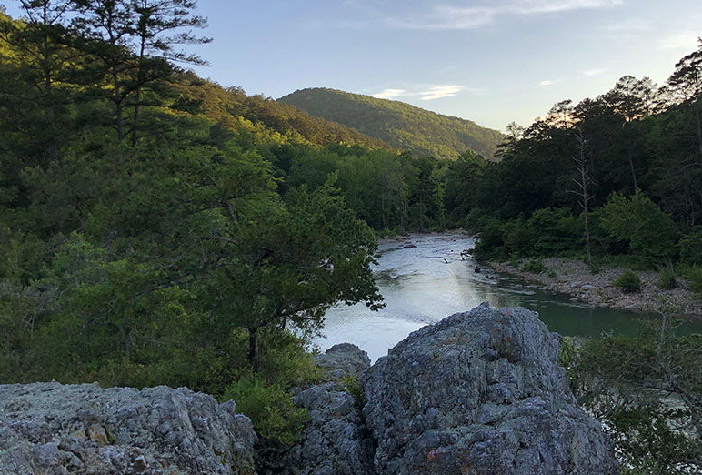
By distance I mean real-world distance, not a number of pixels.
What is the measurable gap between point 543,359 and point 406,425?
2214 mm

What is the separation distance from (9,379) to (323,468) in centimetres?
527

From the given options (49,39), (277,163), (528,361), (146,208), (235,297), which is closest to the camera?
(528,361)

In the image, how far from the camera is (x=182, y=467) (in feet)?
15.7

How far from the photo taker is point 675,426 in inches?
299

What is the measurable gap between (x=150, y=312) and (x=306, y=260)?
3792 millimetres

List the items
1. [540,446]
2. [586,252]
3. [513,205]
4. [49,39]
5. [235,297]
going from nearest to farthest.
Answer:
[540,446]
[235,297]
[49,39]
[586,252]
[513,205]

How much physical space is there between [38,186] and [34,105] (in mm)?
5715

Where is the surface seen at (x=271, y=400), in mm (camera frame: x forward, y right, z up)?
(6780, -1082, -2230)

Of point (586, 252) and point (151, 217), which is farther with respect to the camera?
point (586, 252)

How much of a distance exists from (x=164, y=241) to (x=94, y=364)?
2478 mm

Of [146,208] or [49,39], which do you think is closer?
[146,208]

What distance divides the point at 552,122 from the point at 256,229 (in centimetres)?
3735

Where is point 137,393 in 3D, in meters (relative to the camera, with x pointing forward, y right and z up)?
(5.40, -2.30, -1.68)

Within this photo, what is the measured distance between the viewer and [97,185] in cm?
1505

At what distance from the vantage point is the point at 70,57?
19.3 metres

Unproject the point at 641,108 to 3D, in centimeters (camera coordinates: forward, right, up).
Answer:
(3502, 2103, 931)

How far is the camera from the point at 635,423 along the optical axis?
7188 millimetres

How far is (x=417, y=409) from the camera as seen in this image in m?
6.21

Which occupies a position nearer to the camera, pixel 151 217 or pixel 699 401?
pixel 699 401

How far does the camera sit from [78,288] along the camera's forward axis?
9.53 m

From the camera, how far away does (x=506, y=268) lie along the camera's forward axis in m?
32.0

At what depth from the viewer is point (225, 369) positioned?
828 cm
